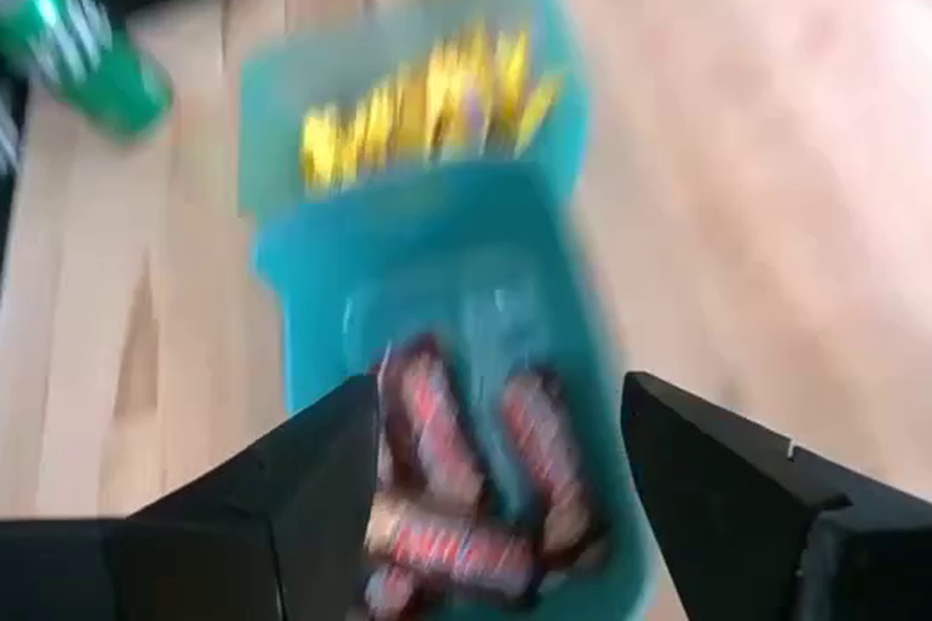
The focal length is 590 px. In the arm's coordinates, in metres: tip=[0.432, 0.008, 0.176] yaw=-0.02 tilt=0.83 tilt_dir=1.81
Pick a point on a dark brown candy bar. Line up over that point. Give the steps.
Dark brown candy bar: pixel (540, 434)
Going straight down, the gripper lands at: (579, 492)
Gap right in the image ≈ -0.016 m
Gap up in the image ≈ 0.027 m
Image right, in the arm's axes = (cos(yaw), sin(yaw)) = (cos(-0.02), sin(-0.02)) = (1.000, -0.020)
Image up, in the arm's axes = (-sin(yaw), cos(yaw)) = (0.020, 1.000)
Move = gap right · image right + gap up · image up = -0.016 · (1.000, -0.020) + 0.027 · (0.020, 1.000) = (-0.015, 0.027) m
Target = tip + move = (0.432, 0.008) + (-0.015, 0.027) = (0.417, 0.035) m
Length of the move = √((-0.015)² + 0.027²) = 0.031 m
Lined up before moving (within 0.02 m)? 0.031 ≥ 0.02, so no
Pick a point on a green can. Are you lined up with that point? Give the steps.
Green can: pixel (36, 11)
Going straight down, the gripper lands at: (579, 492)
Gap right in the image ≈ -0.284 m
Gap up in the image ≈ 0.267 m
Image right, in the arm's axes = (cos(yaw), sin(yaw)) = (cos(-0.02), sin(-0.02)) = (1.000, -0.020)
Image up, in the arm's axes = (-sin(yaw), cos(yaw)) = (0.020, 1.000)
Move = gap right · image right + gap up · image up = -0.284 · (1.000, -0.020) + 0.267 · (0.020, 1.000) = (-0.279, 0.273) m
Target = tip + move = (0.432, 0.008) + (-0.279, 0.273) = (0.153, 0.281) m
Length of the move = √((-0.279)² + 0.273²) = 0.390 m
Lined up (within 0.02 m)? 0.390 ≥ 0.02, so no
